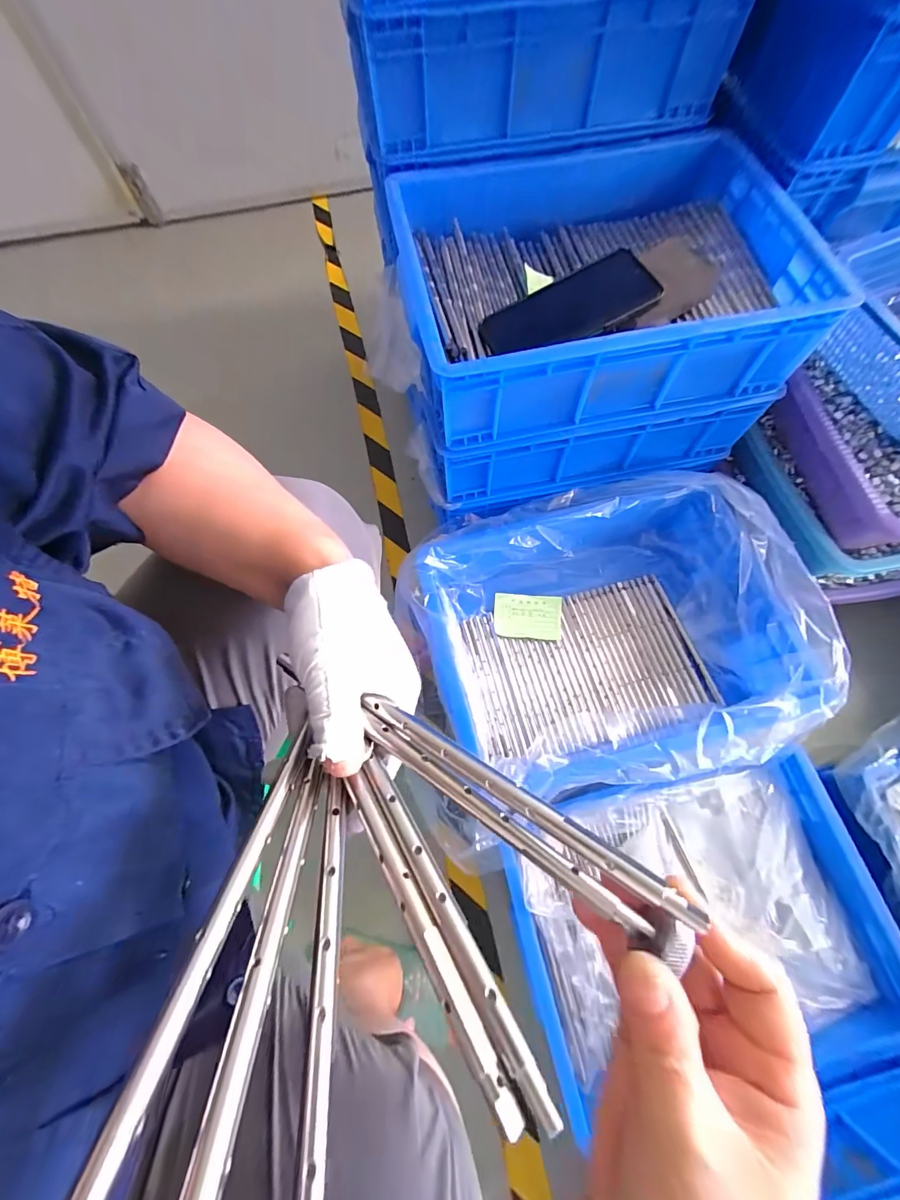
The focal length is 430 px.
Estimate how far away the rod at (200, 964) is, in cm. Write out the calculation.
Edges: (306, 736), (79, 1199)
Actual size ≈ 18.2 cm
Size in the image = √((306 − 79)² + (1199 − 736)²) = 516 px
Distance from the camera = focal length × actual size ÷ size in the image = 430 × 18.2 ÷ 516 = 15.2 cm
